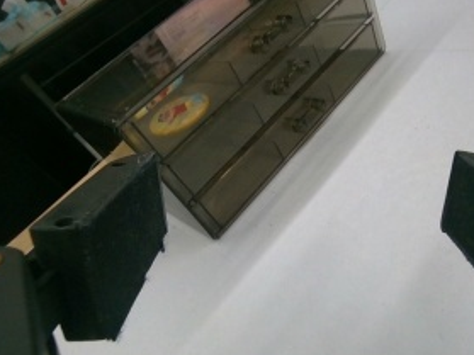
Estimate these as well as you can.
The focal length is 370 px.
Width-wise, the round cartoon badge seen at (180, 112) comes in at 1.8cm.
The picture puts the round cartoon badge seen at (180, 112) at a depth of 22.0cm.
